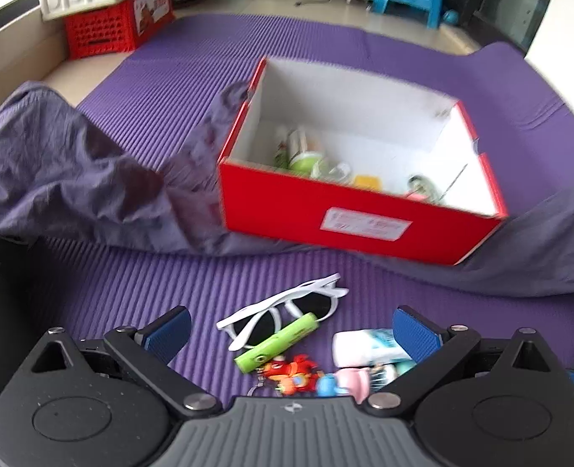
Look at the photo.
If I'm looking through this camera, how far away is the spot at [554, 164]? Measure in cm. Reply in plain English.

Along the camera's viewing axis, the spot at [554, 164] is 51.7 centimetres out.

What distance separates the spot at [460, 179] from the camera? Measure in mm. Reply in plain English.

The spot at [460, 179] appears at a camera distance of 358 millimetres.

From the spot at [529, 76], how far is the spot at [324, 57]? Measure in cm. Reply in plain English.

The distance of the spot at [529, 76] from the spot at [324, 57] is about 61.0 centimetres.

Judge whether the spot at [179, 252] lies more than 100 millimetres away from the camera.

yes

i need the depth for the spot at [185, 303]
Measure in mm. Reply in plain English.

The spot at [185, 303] is at a depth of 303 millimetres.

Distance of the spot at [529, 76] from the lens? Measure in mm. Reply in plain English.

From the lens, the spot at [529, 76] is about 617 millimetres away.

